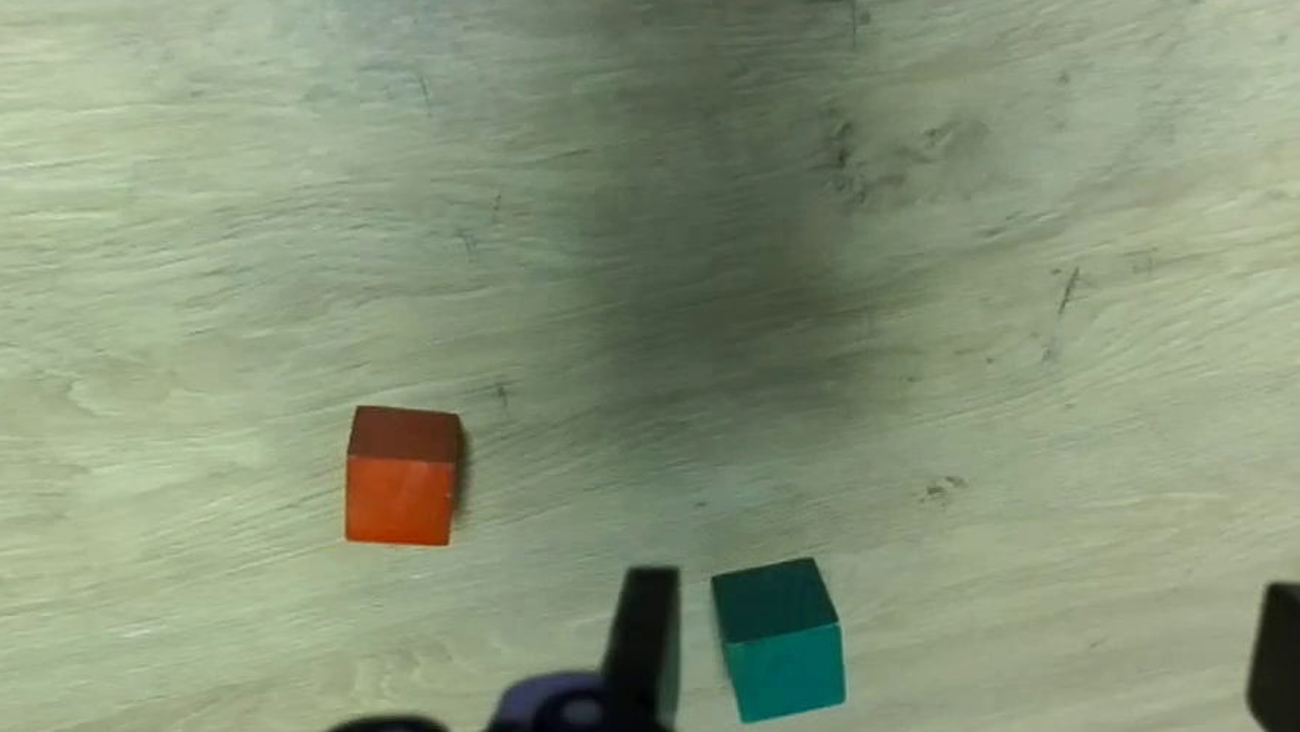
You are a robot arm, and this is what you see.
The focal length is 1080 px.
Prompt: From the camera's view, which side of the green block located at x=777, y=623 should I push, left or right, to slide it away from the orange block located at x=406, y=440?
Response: Left

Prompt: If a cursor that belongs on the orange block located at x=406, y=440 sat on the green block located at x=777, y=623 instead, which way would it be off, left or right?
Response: Right

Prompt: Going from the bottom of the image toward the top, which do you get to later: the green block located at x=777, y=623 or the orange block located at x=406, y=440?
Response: The orange block

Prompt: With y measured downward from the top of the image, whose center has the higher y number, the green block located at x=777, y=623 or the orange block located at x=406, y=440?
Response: The green block

